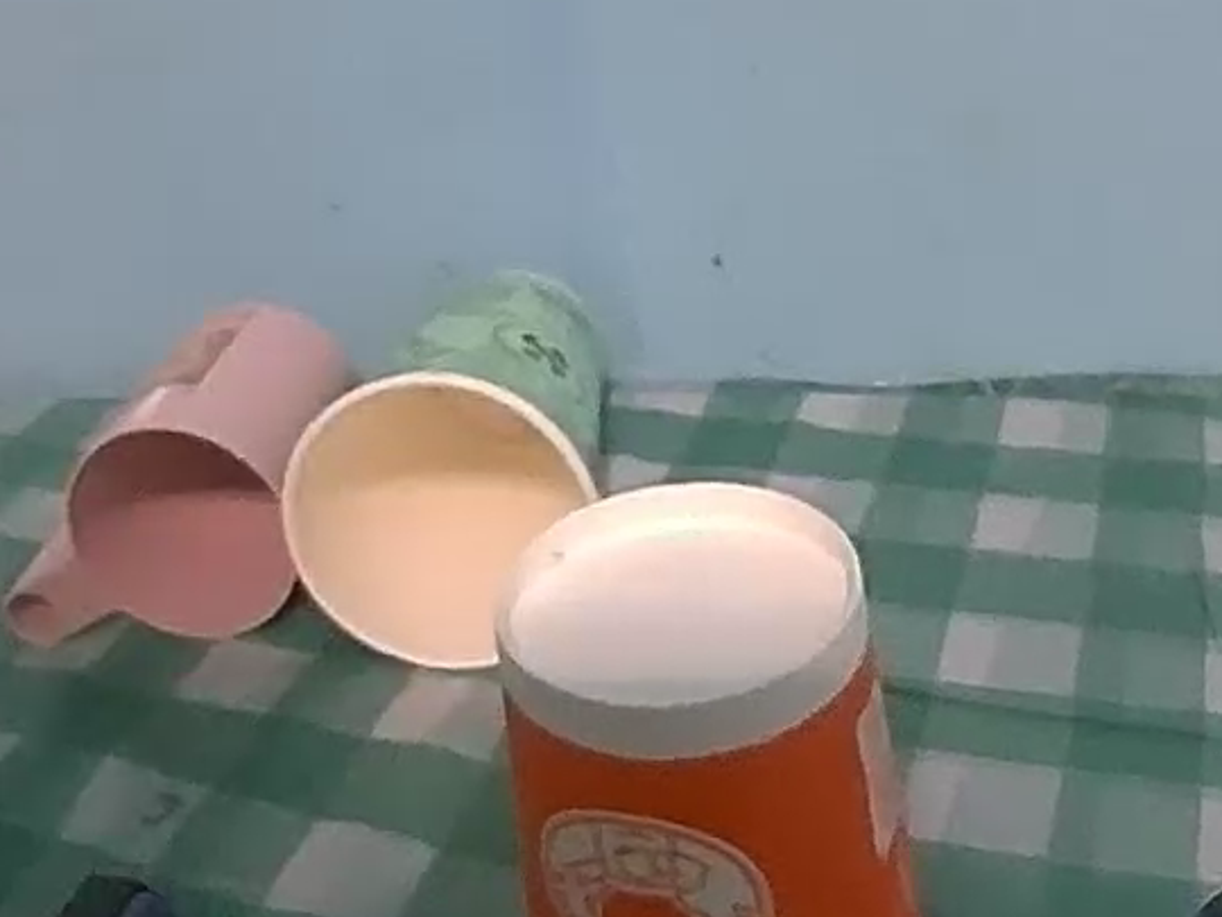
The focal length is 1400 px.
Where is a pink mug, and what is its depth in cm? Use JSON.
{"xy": [191, 499], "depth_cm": 43.2}
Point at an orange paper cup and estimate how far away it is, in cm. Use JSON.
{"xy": [713, 852], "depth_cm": 21.0}
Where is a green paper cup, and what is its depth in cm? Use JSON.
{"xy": [451, 510], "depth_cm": 39.3}
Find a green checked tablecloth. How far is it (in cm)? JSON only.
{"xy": [1200, 644], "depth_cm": 35.5}
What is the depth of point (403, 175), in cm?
48.0
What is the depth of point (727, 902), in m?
0.215
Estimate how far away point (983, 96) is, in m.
0.423
